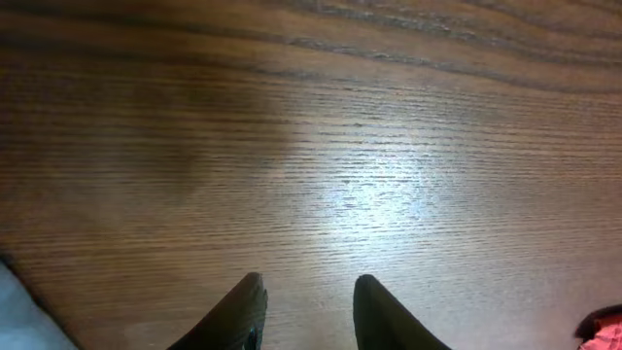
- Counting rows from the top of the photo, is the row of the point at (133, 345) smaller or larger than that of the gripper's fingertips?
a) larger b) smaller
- a
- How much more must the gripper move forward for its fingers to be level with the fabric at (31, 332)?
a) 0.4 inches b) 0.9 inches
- a
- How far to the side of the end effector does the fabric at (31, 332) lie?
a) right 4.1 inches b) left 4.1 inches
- b
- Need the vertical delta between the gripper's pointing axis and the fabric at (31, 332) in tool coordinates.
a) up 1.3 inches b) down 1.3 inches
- b
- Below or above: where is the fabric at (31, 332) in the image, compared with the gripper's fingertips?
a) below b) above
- a
